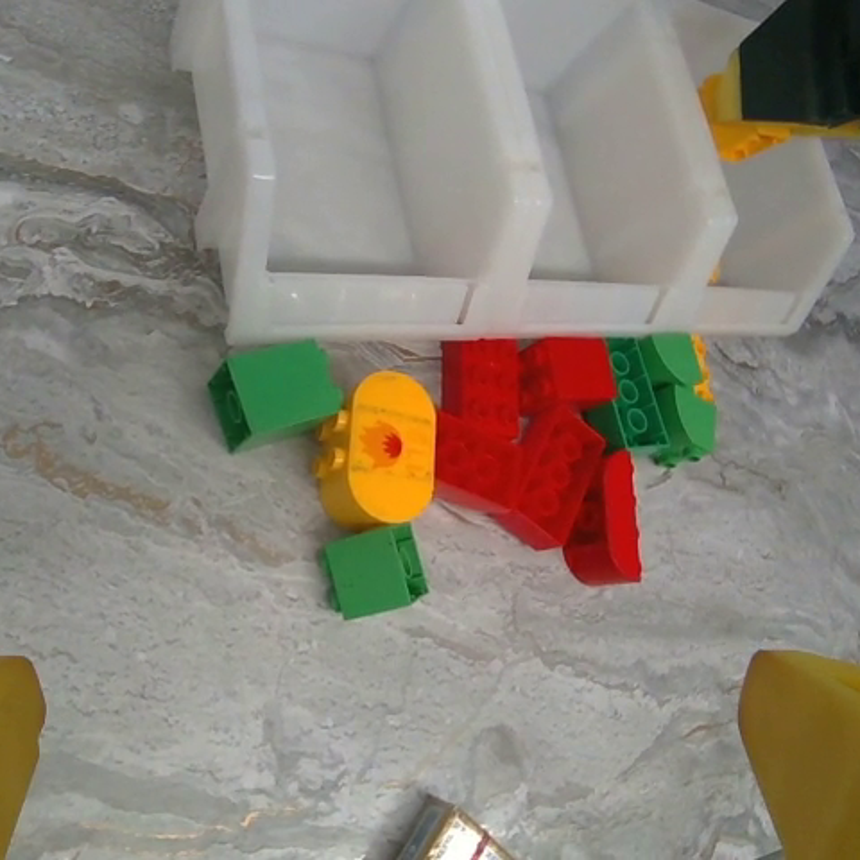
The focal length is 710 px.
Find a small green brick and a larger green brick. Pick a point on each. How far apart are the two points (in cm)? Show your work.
Small green brick: at (373, 572), depth ≈ 27.4 cm
Larger green brick: at (273, 391), depth ≈ 26.6 cm
Difference in the image plane ≈ 8.0 cm
Depth difference = 27.4 − 26.6 = 0.8 cm
Total distance = √(difference in the image plane² + depth difference²) = √(8.0² + 0.8²) = 8.0 cm
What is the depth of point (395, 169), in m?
0.36
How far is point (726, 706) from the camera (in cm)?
37.0
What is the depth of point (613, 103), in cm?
38.3
